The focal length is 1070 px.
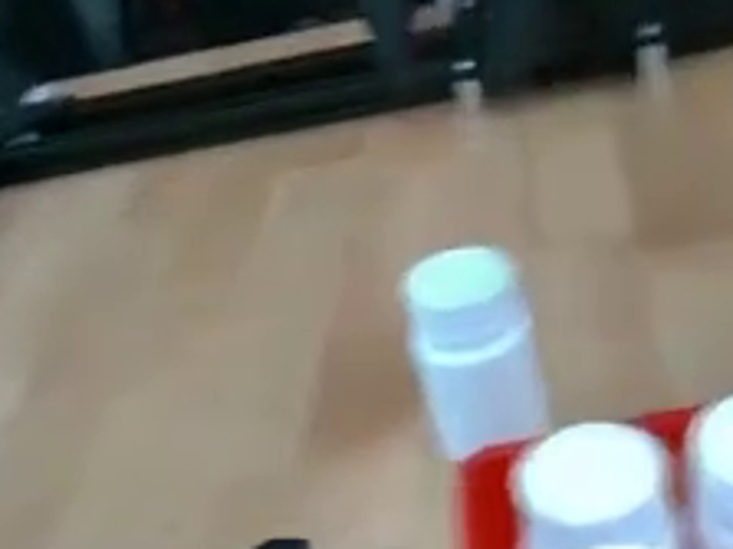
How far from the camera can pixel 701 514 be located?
0.801 ft

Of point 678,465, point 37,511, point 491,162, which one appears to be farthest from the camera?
point 491,162

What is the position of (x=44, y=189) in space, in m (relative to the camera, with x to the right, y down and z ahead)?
(-0.186, -0.047, 0.660)

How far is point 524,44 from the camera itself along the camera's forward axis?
0.24 metres

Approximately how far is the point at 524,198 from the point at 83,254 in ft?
0.76

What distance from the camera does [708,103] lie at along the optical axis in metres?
0.54

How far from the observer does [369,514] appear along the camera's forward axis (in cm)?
35.5

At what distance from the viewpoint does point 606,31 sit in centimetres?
59.2

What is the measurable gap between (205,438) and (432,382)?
0.11m

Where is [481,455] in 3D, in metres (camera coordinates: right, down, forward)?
(0.031, 0.048, 0.279)

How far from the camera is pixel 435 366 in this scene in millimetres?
342

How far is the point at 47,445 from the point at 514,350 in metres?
0.21

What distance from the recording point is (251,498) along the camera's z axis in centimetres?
37.9

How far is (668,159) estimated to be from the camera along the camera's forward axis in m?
0.51

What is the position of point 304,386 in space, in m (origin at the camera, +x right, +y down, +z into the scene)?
(-0.024, 0.045, 0.427)

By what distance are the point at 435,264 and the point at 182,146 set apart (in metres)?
0.34

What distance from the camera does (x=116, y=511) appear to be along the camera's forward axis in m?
0.39

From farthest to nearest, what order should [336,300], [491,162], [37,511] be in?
[491,162] > [336,300] > [37,511]

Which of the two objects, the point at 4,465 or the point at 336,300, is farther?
the point at 336,300

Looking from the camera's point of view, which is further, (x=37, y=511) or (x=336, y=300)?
(x=336, y=300)

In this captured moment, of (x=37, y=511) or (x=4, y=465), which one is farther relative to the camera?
(x=4, y=465)

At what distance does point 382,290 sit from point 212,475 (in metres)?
0.12

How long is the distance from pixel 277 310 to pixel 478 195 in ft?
0.38
